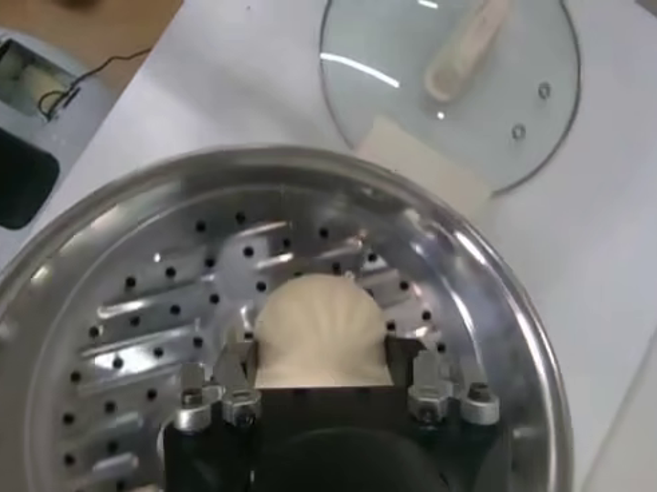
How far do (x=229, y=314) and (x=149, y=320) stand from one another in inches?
1.93

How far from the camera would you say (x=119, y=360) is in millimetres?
262

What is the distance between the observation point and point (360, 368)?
0.735ft

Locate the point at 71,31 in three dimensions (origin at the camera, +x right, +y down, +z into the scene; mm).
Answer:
(-671, -560, 1125)

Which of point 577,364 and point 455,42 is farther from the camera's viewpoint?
point 577,364

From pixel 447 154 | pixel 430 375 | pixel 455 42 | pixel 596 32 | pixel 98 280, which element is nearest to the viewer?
pixel 430 375

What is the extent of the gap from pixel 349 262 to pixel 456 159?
0.23m

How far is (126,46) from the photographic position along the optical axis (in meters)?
1.14

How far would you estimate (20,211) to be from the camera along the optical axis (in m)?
0.85

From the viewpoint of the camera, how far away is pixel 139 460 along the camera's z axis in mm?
259

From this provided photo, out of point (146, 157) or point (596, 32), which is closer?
point (146, 157)

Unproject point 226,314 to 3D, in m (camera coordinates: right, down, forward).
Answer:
(-0.064, 0.043, 0.276)

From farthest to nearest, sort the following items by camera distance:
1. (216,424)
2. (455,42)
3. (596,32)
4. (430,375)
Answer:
(596,32) > (455,42) > (430,375) > (216,424)

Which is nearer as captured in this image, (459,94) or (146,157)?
(146,157)

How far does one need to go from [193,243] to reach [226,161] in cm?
7.0

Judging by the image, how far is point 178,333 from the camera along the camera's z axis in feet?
0.89

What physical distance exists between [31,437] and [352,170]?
0.781 ft

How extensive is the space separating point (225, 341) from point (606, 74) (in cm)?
50.5

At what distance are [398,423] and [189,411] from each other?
6.9 centimetres

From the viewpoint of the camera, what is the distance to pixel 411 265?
286mm

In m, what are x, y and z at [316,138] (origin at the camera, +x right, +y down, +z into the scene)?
(-0.012, -0.106, 0.436)

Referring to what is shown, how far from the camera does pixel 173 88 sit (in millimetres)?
424

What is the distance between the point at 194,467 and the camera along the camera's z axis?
128mm
